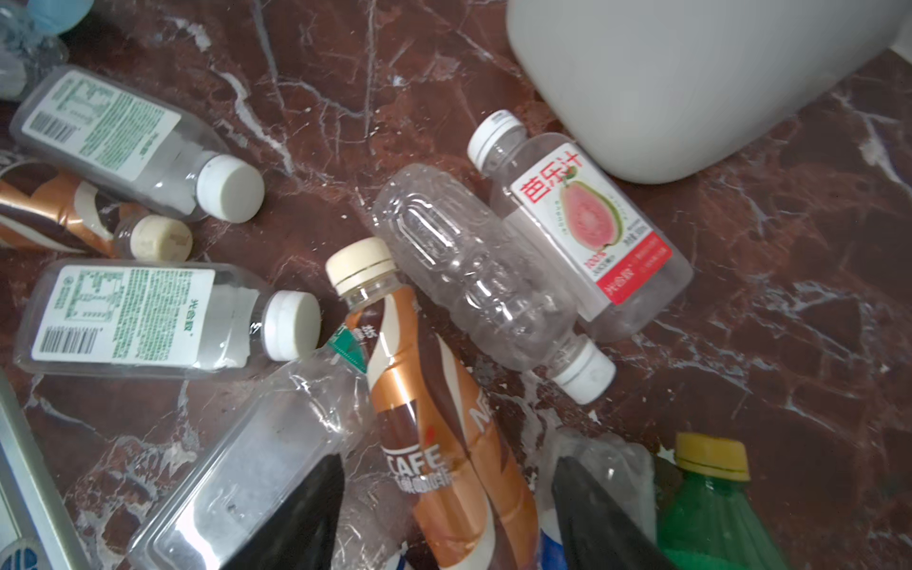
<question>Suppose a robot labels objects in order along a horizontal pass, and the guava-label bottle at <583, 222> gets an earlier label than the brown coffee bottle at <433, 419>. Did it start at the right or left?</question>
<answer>right</answer>
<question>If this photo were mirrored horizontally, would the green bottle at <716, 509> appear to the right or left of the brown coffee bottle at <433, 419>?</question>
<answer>left</answer>
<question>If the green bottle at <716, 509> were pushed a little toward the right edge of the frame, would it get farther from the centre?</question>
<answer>yes</answer>
